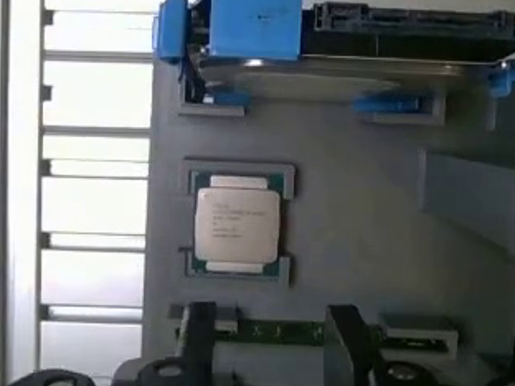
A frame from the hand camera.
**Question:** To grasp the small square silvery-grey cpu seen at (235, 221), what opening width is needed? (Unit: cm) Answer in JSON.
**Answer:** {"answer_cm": 4.2}

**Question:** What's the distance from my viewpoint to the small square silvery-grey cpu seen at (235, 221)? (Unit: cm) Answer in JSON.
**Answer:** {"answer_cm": 32.7}

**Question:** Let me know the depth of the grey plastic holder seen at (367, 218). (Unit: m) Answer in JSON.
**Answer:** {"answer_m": 0.340}

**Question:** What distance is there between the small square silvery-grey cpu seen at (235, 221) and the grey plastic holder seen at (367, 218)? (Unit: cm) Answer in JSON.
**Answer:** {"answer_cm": 7.0}

